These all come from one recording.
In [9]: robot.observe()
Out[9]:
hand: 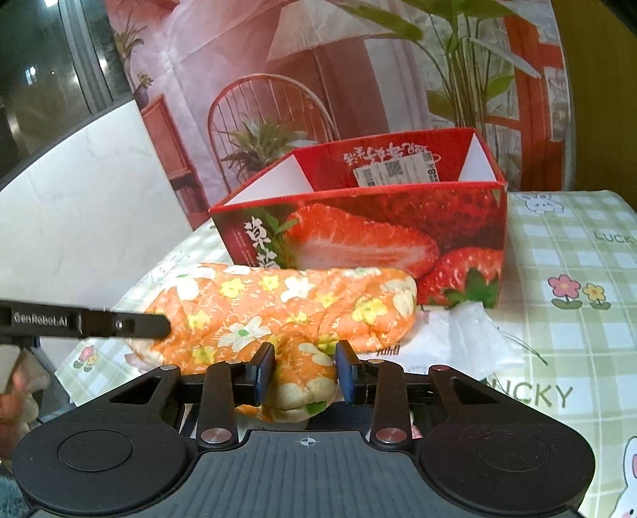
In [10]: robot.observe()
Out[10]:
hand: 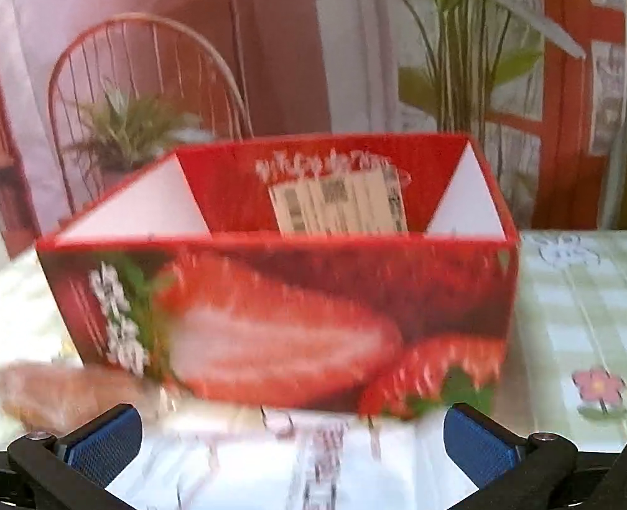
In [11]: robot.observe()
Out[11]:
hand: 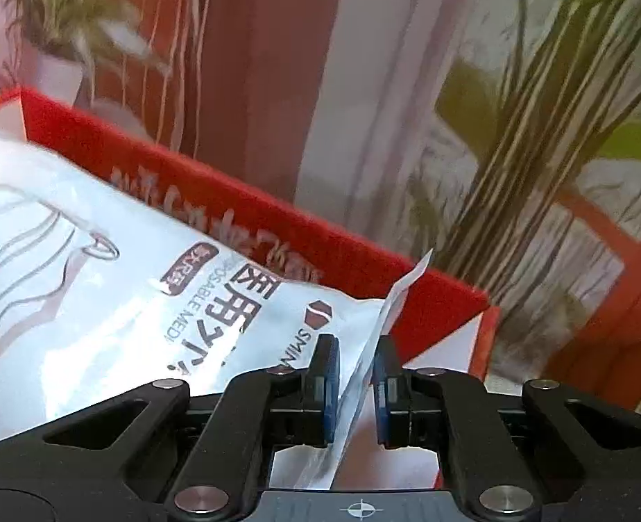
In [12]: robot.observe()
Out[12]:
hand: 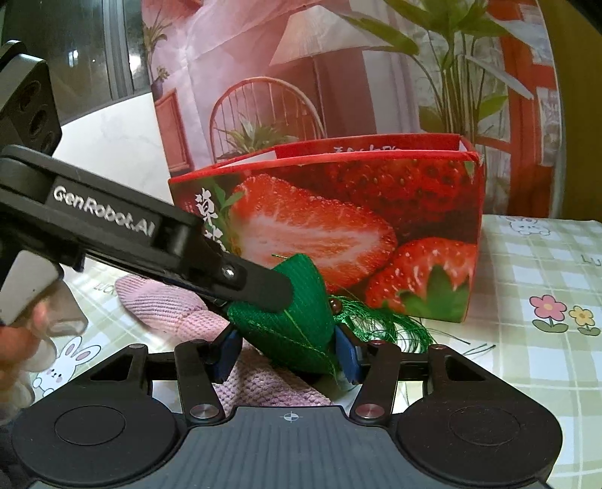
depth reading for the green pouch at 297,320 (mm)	119
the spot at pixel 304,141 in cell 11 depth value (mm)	438
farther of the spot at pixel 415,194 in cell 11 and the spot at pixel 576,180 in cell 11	spot at pixel 415,194 in cell 11
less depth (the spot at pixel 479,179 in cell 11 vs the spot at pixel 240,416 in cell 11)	spot at pixel 240,416 in cell 11
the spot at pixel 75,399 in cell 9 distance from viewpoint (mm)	323
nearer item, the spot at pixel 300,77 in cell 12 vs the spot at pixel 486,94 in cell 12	spot at pixel 486,94 in cell 12
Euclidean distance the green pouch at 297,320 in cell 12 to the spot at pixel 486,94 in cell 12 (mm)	546
